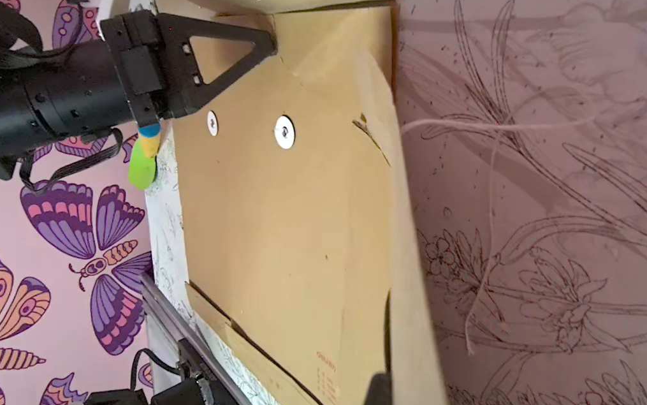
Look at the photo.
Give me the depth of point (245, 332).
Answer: 19.6 in.
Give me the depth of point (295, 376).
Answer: 16.5 in.
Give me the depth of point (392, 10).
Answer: 9.3 in.
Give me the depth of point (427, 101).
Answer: 9.0 in.
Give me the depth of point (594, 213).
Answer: 6.6 in.
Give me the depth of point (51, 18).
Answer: 27.8 in.
